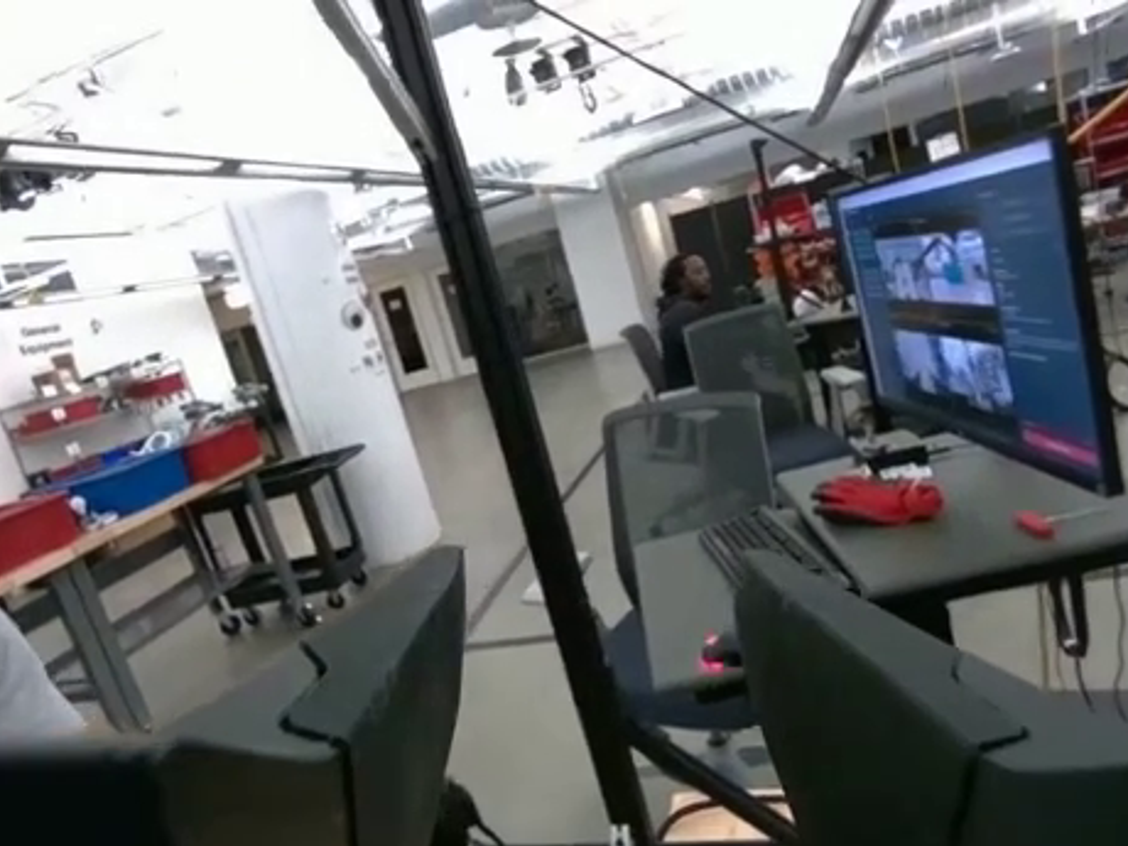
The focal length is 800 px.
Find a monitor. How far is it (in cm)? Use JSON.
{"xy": [960, 234], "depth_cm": 107.1}
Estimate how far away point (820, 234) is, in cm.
519.5
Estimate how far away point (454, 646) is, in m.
0.096
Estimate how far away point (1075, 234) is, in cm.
84.7
